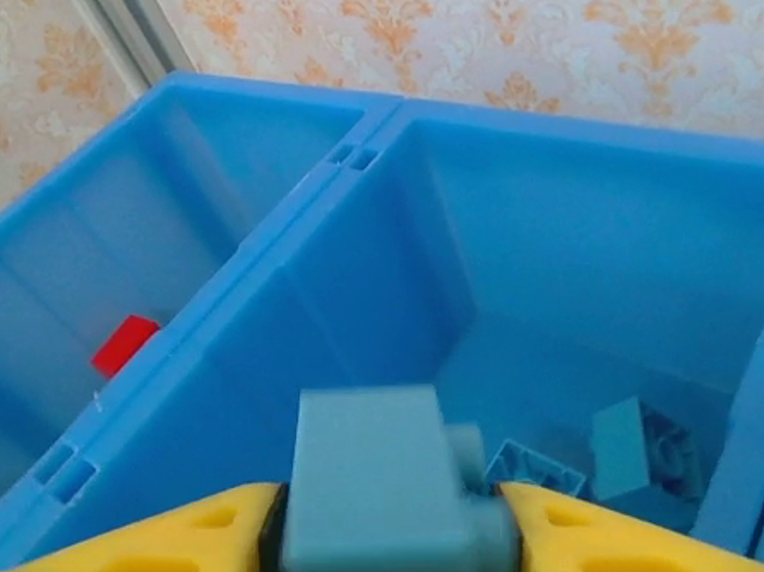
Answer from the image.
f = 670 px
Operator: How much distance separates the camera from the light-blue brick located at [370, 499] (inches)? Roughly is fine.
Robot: 3
